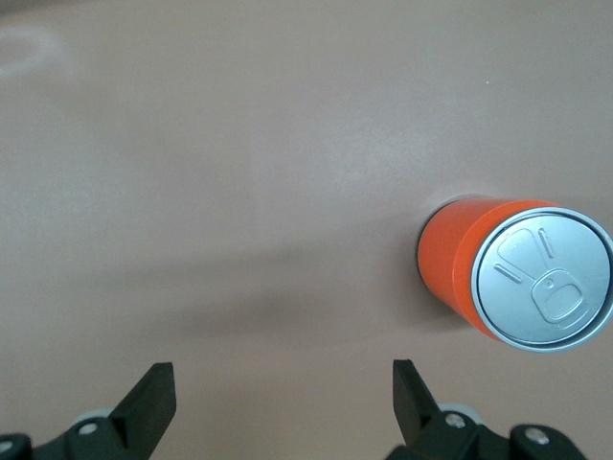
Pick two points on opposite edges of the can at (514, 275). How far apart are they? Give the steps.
Real span ≈ 16.8 cm
Edge pixels: (513, 345), (517, 200)
Span in the image = √((517 − 513)² + (345 − 200)²) = 145 px
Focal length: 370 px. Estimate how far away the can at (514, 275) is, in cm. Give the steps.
Distance = focal length × real span / span in the image = 370 × 16.8 / 145 = 42.9 cm
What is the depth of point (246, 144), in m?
0.613
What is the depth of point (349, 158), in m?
0.609
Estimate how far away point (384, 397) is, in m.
0.648
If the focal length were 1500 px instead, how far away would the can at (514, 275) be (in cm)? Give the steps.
Distance = focal length × real span / span in the image = 1500 × 16.8 / 145 = 173.8 cm
